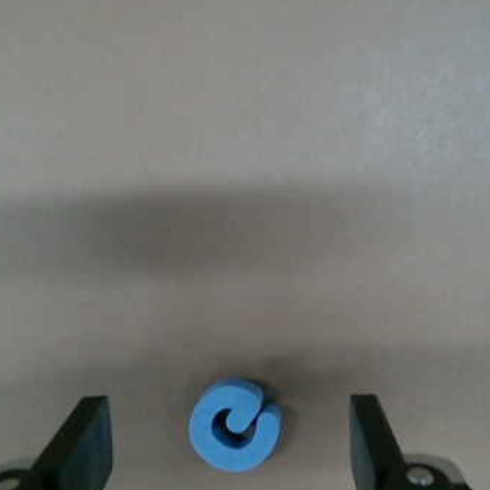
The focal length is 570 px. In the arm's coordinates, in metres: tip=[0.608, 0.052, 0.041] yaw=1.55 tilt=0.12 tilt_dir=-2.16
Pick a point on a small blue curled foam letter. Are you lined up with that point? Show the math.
Small blue curled foam letter: pixel (223, 438)
Where the gripper would land: (248, 368)
Gap right in the picture ≈ -0.008 m
Gap up in the picture ≈ -0.024 m
Picture right, in the arm's axes = (cos(yaw), sin(yaw)) = (cos(1.55), sin(1.55)) = (0.021, 1.000)
Picture up, in the arm's axes = (-sin(yaw), cos(yaw)) = (-1.000, 0.021)
Move = gap right · picture right + gap up · picture up = -0.008 · (0.021, 1.000) + (-0.024) · (-1.000, 0.021) = (0.024, -0.009) m
Target = tip + move = (0.608, 0.052) + (0.024, -0.009) = (0.632, 0.043) m
Distance to move = √(0.024² + (-0.009)²) = 0.026 m
Lined up (within 0.02 m)? 0.026 ≥ 0.02, so no
